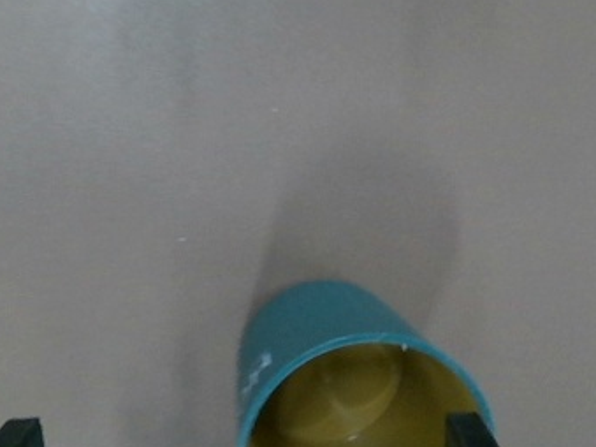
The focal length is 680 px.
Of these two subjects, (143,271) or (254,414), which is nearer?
(254,414)

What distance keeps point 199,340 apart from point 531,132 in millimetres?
168

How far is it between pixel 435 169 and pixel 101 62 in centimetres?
14.6

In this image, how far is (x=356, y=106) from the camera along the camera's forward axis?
284 mm

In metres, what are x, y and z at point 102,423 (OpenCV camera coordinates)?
(-0.081, 0.083, 0.287)

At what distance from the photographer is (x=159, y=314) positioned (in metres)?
0.285

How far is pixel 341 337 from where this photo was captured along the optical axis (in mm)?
205

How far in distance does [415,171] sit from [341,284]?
0.057 meters

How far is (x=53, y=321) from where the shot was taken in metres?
0.280

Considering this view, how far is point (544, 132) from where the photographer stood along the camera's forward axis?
29.5 cm

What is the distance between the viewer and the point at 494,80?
11.41 inches

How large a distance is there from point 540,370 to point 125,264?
0.187 meters

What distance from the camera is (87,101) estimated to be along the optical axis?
272mm

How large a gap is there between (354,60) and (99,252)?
13.2cm

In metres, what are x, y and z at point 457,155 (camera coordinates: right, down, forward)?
(0.069, -0.029, 0.292)

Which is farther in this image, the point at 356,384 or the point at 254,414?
the point at 356,384

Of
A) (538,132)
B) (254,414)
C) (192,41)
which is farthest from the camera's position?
(538,132)

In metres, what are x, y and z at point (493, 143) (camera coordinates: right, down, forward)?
(0.084, -0.035, 0.293)

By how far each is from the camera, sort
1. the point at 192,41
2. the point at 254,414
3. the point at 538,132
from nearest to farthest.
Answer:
the point at 254,414 < the point at 192,41 < the point at 538,132

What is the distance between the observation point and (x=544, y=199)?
298 mm

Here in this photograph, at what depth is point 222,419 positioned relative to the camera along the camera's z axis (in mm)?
293

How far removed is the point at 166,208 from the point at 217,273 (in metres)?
0.034
